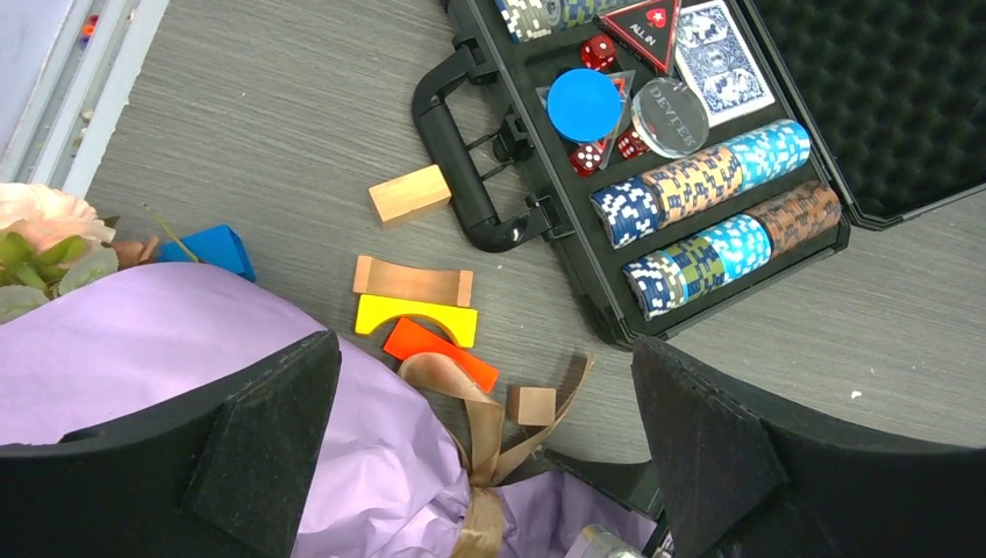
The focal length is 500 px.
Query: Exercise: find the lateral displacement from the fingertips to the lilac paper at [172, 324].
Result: Left 14.2 cm.
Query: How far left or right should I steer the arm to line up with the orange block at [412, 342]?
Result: Left 4.9 cm.
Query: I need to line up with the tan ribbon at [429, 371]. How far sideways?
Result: Left 3.7 cm.
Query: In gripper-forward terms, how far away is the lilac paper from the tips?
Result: 4.8 cm.
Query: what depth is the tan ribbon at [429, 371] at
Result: 32.4 cm.
